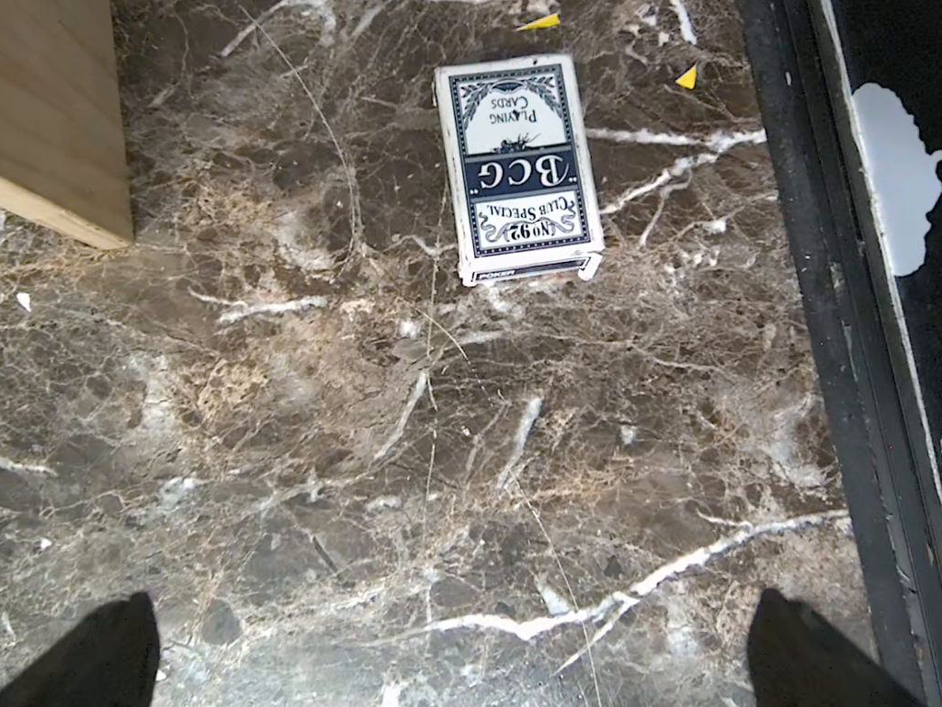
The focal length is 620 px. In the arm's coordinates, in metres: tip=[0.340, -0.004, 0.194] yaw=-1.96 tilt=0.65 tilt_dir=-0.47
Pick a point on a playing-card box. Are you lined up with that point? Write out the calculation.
Playing-card box: pixel (512, 106)
Going straight down, the gripper lands at: (424, 476)
Gap right in the picture ≈ 0.038 m
Gap up in the picture ≈ 0.156 m
Picture right, in the arm's axes = (cos(yaw), sin(yaw)) = (cos(-1.96), sin(-1.96)) = (-0.379, -0.925)
Picture up, in the arm's axes = (-sin(yaw), cos(yaw)) = (0.925, -0.379)
Move = gap right · picture right + gap up · picture up = 0.038 · (-0.379, -0.925) + 0.156 · (0.925, -0.379) = (0.130, -0.094) m
Goal = tip + move = (0.340, -0.004) + (0.130, -0.094) = (0.470, -0.098) m
Length of the move = √(0.130² + (-0.094)²) = 0.160 m
Lined up (within 0.02 m)? 0.160 ≥ 0.02, so no
